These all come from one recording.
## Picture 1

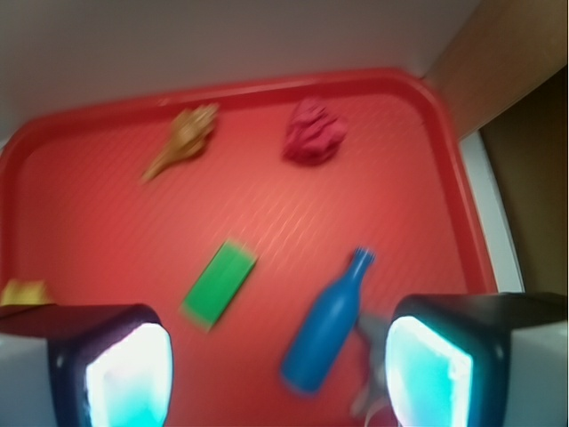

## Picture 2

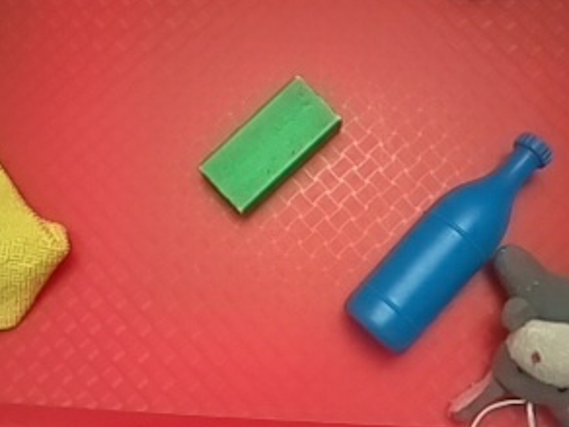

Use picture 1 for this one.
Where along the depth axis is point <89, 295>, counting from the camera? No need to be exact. around 22 centimeters
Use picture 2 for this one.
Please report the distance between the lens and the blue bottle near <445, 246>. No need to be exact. around 26 centimeters
